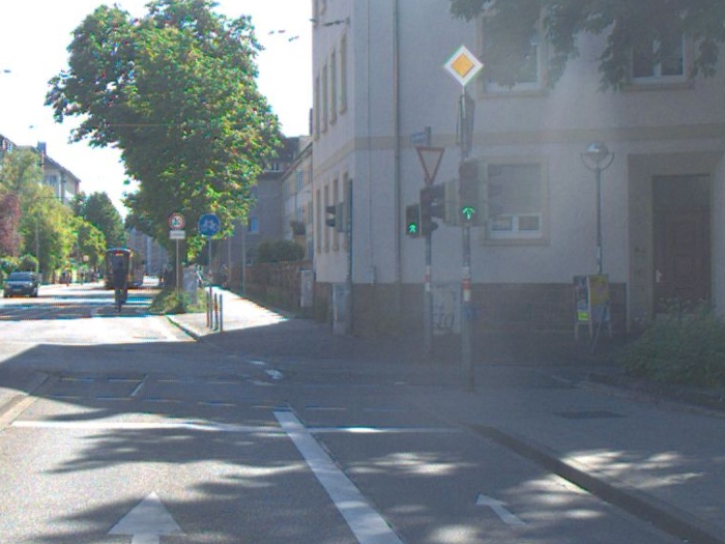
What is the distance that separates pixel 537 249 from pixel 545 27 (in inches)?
219

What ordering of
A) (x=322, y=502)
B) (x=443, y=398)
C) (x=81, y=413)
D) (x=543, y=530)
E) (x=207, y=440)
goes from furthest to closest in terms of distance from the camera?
(x=443, y=398)
(x=81, y=413)
(x=207, y=440)
(x=322, y=502)
(x=543, y=530)

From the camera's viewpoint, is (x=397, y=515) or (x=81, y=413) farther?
(x=81, y=413)

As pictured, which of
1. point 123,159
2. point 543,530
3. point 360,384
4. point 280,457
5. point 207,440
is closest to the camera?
point 543,530

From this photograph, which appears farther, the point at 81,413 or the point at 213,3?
the point at 213,3

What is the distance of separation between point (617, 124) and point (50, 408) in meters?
18.8

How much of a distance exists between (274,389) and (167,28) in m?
54.2

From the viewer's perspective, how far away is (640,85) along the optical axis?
35058 mm

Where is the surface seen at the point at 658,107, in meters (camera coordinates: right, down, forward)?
(6.06, -3.22, 34.78)

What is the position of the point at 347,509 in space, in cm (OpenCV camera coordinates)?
(-10, 151, 1118)

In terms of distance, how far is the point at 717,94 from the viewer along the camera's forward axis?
113 feet

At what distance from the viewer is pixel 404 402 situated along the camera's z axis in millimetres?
21445

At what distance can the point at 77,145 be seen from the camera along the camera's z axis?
77669 mm

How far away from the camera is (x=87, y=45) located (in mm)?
75614

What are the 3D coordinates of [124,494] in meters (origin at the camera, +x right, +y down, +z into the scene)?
(-1.67, 1.49, 11.69)

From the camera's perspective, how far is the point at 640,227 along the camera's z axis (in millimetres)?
35159

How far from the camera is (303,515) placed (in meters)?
10.9

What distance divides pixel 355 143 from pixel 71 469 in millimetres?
23999

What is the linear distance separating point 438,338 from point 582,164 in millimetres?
4597

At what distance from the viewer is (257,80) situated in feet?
251

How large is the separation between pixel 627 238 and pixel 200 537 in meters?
26.2

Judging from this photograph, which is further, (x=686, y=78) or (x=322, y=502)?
(x=686, y=78)

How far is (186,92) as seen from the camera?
65.3 metres
